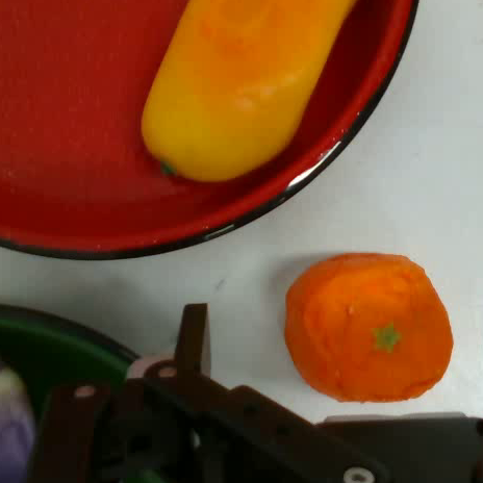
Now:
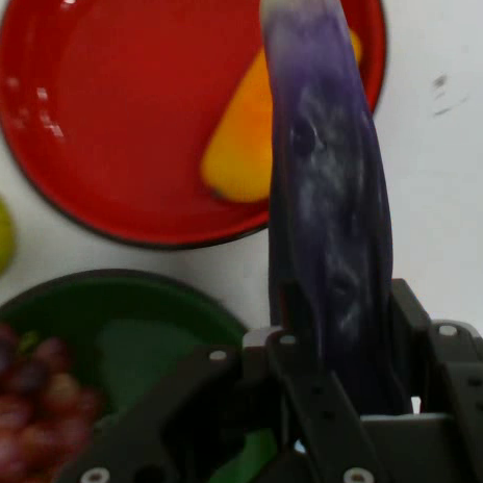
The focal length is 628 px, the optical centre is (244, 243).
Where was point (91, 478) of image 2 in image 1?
on the gripper
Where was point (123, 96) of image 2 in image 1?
[15, 19]
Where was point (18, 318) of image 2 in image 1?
out of view
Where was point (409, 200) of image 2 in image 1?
[452, 169]
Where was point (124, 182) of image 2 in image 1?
[23, 153]
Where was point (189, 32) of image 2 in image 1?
out of view
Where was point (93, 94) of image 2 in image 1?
out of view
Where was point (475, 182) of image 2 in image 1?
out of view
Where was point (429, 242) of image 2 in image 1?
[482, 230]
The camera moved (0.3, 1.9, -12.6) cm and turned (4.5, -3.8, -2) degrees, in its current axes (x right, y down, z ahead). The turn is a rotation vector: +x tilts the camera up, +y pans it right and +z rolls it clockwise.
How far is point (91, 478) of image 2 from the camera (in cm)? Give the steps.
In image 1: it moves with the camera, so can't triangulate
Estimated depth ≈ 10.4 cm
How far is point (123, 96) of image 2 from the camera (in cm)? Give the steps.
In image 1: (15, 19)
Lens distortion: small
Without the rotation = (15, 19) rotated by (-4.5, 3.8, 2) degrees = (73, 70)
Disparity in x = 73 - 123 = -50 px
Pixels from centre = 73 - 244 = -171 px
Depth = (focal length * move right - pixels from centre * move ahead) / disparity = (628 * 0.3 - (-171) * (-12.6)) / (-50) = (188.4 - 2154.6) / (-50) = -1966.2 / (-50) = 39.3 cm
